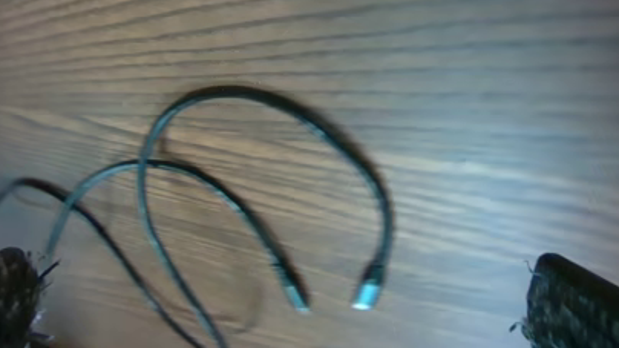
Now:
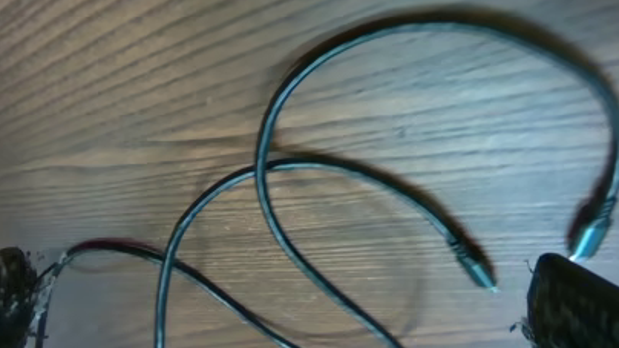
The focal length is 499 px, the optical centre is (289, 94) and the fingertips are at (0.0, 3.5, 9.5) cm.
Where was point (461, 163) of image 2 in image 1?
[287, 205]
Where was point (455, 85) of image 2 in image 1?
[284, 147]
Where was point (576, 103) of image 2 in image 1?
[359, 187]
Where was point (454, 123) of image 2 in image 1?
[282, 174]
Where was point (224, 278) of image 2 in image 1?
[122, 240]
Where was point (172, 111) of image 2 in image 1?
[99, 101]
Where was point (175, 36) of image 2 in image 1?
[107, 50]
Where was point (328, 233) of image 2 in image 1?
[196, 228]
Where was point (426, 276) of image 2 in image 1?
[262, 286]
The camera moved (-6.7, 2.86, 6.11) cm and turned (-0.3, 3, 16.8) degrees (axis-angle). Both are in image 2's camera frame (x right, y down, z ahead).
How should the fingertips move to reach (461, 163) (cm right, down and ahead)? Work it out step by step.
Match in image 1: (287, 205)
Lens distortion: small
Corrected for the turn = (287, 205) rotated by (0.3, -3, -16.8) degrees = (293, 202)
Parallax in x = 293 - 461 = -168 px
Pixels from centre = 293 - 289 = 4 px
Depth = (focal length * move right - pixels from centre * move ahead) / parallax = (499 * (-6.7) - 4 * 6.11) / (-168) = (-3343.3 - 24.44) / (-168) = -3367.74 / (-168) = 20.0 cm
Right of the camera = (x - centre x) * depth / focal length = (461 - 289) * 20.0 / 499 = 6.9 cm
Down from the camera = (y - centre y) * depth / focal length = (163 - 94) * 20.0 / 499 = 2.8 cm
From the fingertips = (right, down, depth) - fingertips = (6.9, 2.8, 20.0) - (0.0, 3.5, 9.5) = (6.9, -0.7, 10.5) cm
Would closing now pinch that exact spot? no
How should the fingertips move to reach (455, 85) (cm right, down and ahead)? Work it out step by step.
Match in image 1: (284, 147)
Lens distortion: small
Corrected for the turn = (284, 147) rotated by (0.3, -3, -16.8) degrees = (273, 147)
Parallax in x = 273 - 455 = -182 px
Pixels from centre = 273 - 289 = -16 px
Depth = (focal length * move right - pixels from centre * move ahead) / parallax = (499 * (-6.7) - (-16) * 6.11) / (-182) = (-3343.3 - (-97.76)) / (-182) = -3245.54 / (-182) = 17.8 cm
Right of the camera = (x - centre x) * depth / focal length = (455 - 289) * 17.8 / 499 = 5.9 cm
Down from the camera = (y - centre y) * depth / focal length = (85 - 94) * 17.8 / 499 = -0.3 cm
From the fingertips = (right, down, depth) - fingertips = (5.9, -0.3, 17.8) - (0.0, 3.5, 9.5) = (5.9, -3.8, 8.3) cm
Would closing now pinch that exact spot? no
